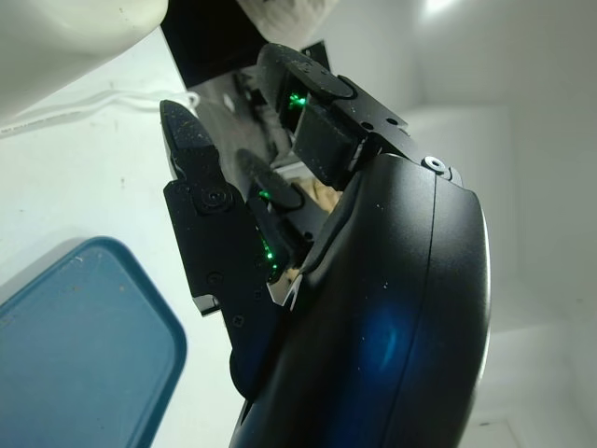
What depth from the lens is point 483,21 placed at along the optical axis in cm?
279.8

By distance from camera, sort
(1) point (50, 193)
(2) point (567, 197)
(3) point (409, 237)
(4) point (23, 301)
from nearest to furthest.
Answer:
(3) point (409, 237) → (4) point (23, 301) → (1) point (50, 193) → (2) point (567, 197)

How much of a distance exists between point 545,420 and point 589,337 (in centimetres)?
106.7

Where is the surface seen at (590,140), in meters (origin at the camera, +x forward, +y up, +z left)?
(2.220, 0.647, -2.494)

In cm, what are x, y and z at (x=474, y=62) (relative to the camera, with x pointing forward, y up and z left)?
(305.0, 172.7, -205.0)

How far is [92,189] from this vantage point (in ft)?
0.841

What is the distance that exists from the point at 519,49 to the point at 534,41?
14.9 centimetres

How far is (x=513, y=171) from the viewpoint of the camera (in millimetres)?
3025

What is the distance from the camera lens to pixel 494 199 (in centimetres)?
325.2

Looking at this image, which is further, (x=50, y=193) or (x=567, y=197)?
(x=567, y=197)

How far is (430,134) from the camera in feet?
11.699

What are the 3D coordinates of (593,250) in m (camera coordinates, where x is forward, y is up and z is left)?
(2.403, -0.280, -2.715)

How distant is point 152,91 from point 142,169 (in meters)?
0.145

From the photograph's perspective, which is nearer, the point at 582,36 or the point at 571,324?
the point at 582,36

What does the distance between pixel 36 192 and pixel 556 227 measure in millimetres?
3767

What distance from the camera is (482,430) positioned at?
120.44 inches

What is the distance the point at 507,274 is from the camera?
11.139 ft

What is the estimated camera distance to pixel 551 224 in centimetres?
273.4

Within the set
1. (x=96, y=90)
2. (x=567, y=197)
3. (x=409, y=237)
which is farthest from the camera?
(x=567, y=197)

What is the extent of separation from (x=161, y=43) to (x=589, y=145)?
3.253 metres

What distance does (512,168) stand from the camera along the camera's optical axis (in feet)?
9.942

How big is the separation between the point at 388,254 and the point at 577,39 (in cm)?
336.6

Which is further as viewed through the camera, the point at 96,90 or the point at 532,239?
the point at 532,239
